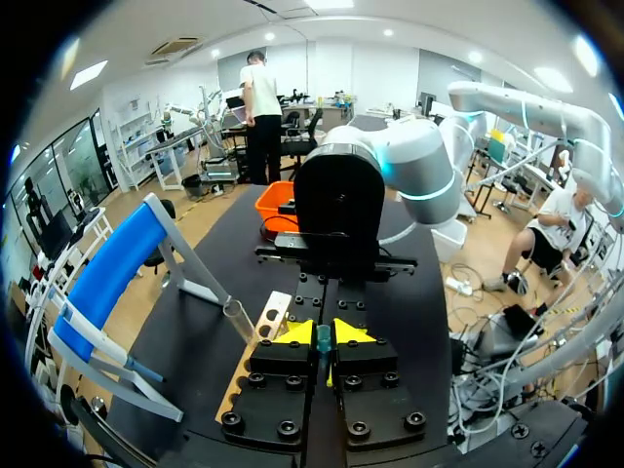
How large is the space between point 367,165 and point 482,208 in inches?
107.49

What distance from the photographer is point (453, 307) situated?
1196mm

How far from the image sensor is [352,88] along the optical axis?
3.778 metres

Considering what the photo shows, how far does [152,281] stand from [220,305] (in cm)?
156.6

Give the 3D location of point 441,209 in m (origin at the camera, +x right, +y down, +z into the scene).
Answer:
(0.176, -0.052, 0.270)

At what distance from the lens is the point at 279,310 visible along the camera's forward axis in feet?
1.040

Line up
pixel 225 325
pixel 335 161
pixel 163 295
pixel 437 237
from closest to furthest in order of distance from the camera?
pixel 335 161 < pixel 225 325 < pixel 163 295 < pixel 437 237

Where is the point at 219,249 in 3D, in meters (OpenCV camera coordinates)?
(-0.289, 0.014, 0.534)

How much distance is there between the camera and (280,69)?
12.165 feet

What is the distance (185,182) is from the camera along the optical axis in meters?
2.105

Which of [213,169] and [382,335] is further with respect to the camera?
[213,169]

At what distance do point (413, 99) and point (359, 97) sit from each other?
1324 mm

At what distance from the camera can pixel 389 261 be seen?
0.551 ft

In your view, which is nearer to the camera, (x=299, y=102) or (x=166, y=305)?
(x=166, y=305)

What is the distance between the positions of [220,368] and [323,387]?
0.640 feet

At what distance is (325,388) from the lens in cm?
29.4

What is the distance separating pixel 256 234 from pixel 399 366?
1.620 feet

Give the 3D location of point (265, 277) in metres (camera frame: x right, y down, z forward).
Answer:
(-0.134, 0.078, 0.472)

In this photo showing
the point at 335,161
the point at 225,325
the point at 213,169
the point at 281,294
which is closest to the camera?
the point at 335,161

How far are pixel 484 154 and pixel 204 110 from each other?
368.8 cm

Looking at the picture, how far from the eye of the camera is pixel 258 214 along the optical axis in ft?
2.129

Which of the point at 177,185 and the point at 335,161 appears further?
the point at 177,185

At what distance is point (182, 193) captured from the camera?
7.925ft
